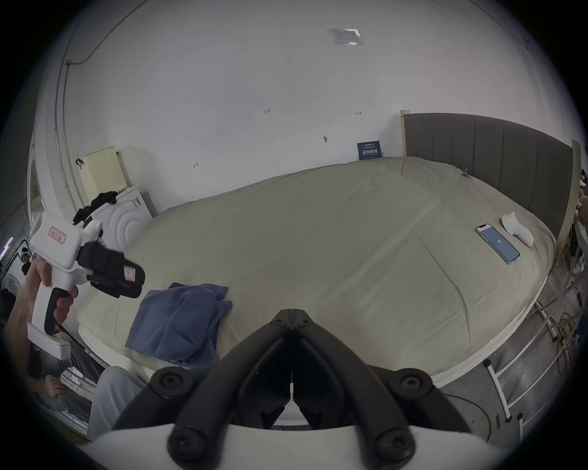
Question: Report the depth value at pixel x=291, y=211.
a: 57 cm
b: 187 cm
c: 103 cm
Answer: a

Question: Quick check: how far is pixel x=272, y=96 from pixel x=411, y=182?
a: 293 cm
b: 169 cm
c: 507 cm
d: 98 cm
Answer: d

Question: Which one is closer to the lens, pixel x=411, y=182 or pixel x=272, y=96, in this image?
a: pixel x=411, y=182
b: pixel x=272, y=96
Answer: a

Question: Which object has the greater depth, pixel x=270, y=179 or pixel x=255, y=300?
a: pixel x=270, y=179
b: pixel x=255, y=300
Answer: a

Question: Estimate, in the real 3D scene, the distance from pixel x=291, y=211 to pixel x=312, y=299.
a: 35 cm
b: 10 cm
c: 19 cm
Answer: a

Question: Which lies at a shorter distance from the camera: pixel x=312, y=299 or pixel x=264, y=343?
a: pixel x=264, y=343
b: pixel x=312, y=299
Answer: a

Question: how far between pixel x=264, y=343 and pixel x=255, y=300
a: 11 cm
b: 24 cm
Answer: b

